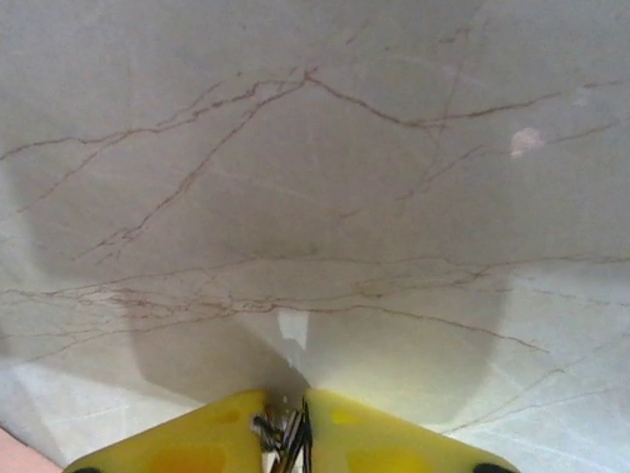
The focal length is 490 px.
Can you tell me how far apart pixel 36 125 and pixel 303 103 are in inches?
1.51

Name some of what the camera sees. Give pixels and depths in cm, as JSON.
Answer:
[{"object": "key", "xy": [284, 438], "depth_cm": 9.0}, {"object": "table", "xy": [284, 115], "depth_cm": 6.5}]

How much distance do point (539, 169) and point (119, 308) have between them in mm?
69

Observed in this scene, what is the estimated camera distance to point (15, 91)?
0.07 meters

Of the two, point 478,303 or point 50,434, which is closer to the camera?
point 478,303

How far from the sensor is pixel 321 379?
3.49 inches

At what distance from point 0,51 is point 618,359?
4.04 inches

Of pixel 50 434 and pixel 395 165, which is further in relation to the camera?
pixel 50 434

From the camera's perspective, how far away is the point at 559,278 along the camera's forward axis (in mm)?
75

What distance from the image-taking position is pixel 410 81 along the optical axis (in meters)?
0.06

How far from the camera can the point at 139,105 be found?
0.07 metres

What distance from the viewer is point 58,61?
6.2 cm

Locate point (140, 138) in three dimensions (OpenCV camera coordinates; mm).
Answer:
(-25, -14, 67)

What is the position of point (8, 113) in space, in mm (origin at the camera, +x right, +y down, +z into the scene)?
(-44, -18, 66)

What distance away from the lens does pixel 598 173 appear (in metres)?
0.07

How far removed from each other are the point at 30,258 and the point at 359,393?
62 mm

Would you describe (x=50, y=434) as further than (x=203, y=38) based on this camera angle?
Yes

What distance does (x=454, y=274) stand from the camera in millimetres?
76
